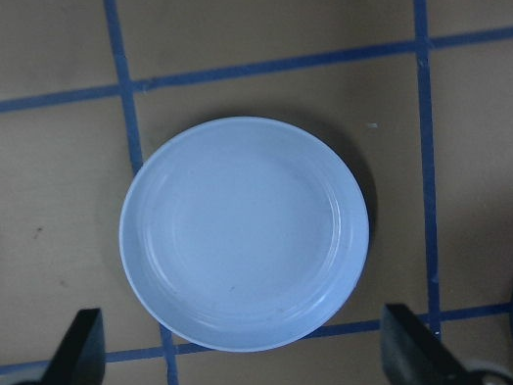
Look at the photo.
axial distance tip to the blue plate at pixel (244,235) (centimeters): 22.7
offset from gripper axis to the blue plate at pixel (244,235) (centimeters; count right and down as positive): (2.0, 3.8)
